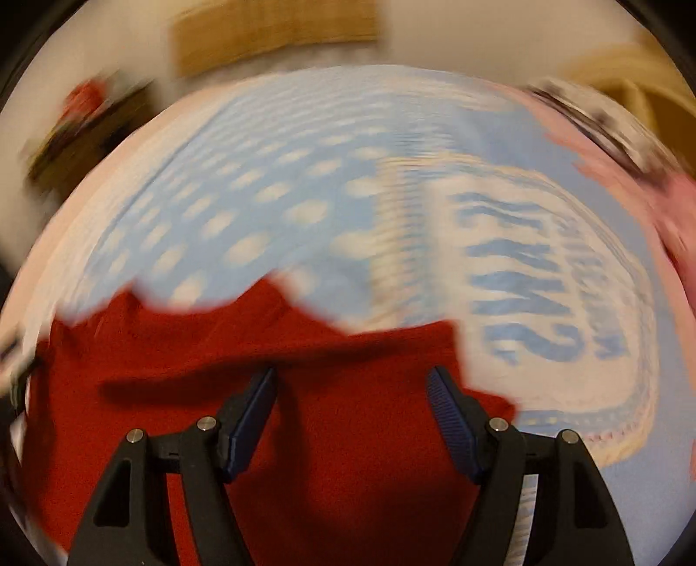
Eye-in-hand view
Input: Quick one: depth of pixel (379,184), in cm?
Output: 23.3 centimetres
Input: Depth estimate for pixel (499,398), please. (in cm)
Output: 12.7 centimetres
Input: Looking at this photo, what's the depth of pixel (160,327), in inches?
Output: 6.0 inches
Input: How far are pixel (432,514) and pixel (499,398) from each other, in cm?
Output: 7.4 centimetres
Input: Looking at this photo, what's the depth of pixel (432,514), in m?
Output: 0.095 metres
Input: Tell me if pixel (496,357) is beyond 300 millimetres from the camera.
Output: no
